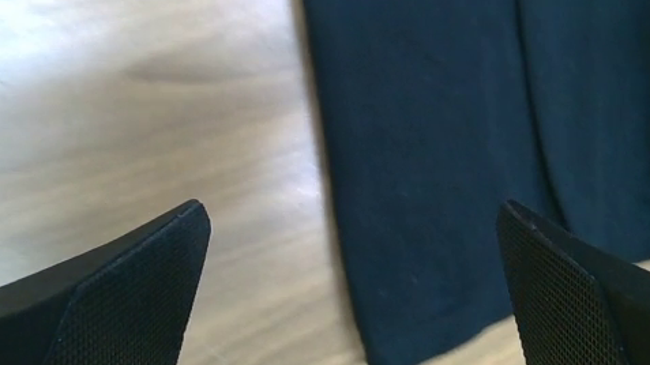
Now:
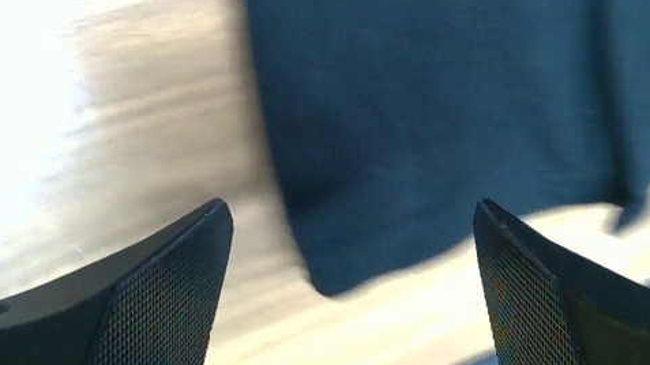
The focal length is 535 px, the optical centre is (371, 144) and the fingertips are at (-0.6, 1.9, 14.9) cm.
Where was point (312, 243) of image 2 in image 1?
[373, 334]
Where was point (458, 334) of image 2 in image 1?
out of view
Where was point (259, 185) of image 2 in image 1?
[335, 295]
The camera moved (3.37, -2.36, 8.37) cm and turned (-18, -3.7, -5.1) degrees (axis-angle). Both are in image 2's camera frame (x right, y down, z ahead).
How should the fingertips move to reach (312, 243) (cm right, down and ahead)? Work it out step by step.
In image 1: (373, 334)
Lens distortion: small
With the camera's turn undone = (373, 334) rotated by (18, 3.7, 5.1) degrees = (398, 160)
Parallax in x = 398 - 312 = 86 px
Pixels from centre = 398 - 371 = 27 px
Depth = (focal length × move right - pixels from centre × move ahead) / parallax = (535 × 3.37 - 27 × 8.37) / 86 = (1802.95 - 225.99) / 86 = 1576.96 / 86 = 18.3 cm
Right of the camera = (x - centre x) × depth / focal length = (312 - 371) × 18.3 / 535 = -2.0 cm
Down from the camera = (y - centre y) × depth / focal length = (243 - 144) × 18.3 / 535 = 3.4 cm
From the fingertips = (right, down, depth) - fingertips = (-2.0, 3.4, 18.3) - (-0.6, 1.9, 14.9) = (-1.4, 1.5, 3.4) cm
Between the fingers? no
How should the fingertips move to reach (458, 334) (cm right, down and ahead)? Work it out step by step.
In image 1: out of view, so can't triangulate
Depth by eye ≈ 24.0 cm
Right of the camera = (x - centre x) × depth / focal length = (458 - 371) × 24.0 / 535 = 3.9 cm
Down from the camera = (y - centre y) × depth / focal length = (334 - 144) × 24.0 / 535 = 8.5 cm
From the fingertips = (right, down, depth) - fingertips = (3.9, 8.5, 24.0) - (-0.6, 1.9, 14.9) = (4.5, 6.6, 9.1) cm
Between the fingers? no
